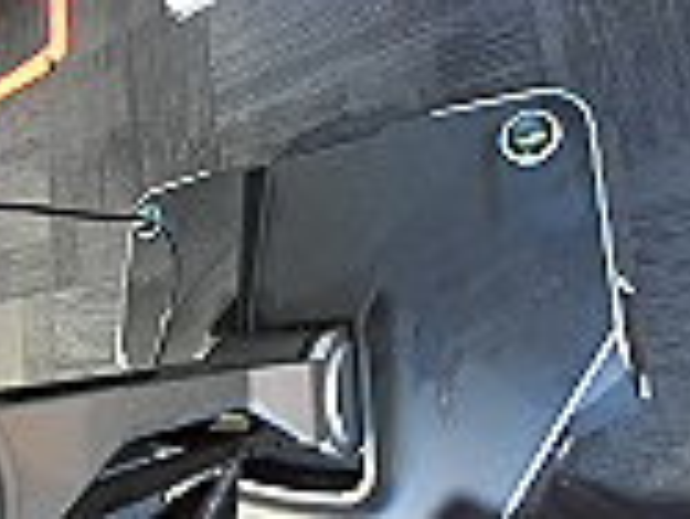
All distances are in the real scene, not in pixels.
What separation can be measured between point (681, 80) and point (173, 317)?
77.7cm

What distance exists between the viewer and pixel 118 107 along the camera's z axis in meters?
1.22

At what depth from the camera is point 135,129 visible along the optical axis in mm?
1184

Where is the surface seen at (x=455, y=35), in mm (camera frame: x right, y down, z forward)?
(186, -379, 836)

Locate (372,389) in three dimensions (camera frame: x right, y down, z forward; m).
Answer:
(0.028, 0.136, 0.506)

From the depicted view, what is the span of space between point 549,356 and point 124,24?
1300 millimetres

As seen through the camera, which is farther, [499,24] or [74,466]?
[499,24]

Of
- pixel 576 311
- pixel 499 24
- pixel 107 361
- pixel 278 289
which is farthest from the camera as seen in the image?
pixel 107 361

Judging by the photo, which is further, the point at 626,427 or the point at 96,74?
the point at 96,74

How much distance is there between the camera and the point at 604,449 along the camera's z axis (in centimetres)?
69.8

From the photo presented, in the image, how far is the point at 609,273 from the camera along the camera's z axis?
44.9 centimetres

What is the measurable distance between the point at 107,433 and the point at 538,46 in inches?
31.54

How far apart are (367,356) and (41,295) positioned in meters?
1.21

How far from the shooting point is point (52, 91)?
1357 millimetres

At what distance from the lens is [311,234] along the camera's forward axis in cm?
64.0

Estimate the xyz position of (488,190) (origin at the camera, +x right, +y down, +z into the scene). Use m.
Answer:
(0.148, -0.071, 0.513)

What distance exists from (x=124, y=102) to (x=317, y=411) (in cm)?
109.1

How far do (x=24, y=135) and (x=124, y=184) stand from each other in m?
0.52

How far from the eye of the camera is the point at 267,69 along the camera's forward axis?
1.01 meters

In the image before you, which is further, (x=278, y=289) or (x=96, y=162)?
(x=96, y=162)

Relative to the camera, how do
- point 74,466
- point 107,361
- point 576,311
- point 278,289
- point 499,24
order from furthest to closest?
point 107,361 > point 499,24 > point 278,289 > point 576,311 > point 74,466

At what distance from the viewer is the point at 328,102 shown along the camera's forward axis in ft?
3.08

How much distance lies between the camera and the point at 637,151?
2.333 feet
